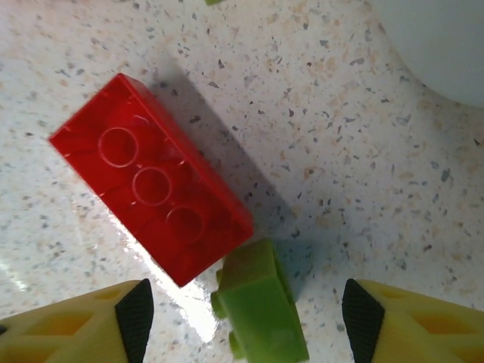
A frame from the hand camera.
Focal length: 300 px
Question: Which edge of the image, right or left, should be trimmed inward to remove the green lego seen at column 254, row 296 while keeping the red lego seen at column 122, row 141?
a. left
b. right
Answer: b. right

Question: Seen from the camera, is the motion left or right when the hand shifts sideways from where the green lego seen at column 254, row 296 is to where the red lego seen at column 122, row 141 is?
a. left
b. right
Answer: a. left

